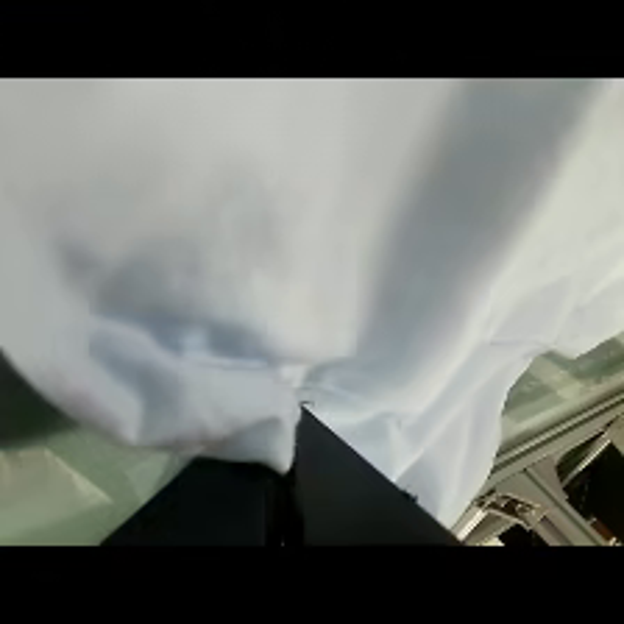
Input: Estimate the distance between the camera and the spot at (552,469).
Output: approximately 0.457 m
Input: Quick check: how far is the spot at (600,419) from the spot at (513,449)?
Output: approximately 0.112 m
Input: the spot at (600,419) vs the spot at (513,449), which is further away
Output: the spot at (600,419)
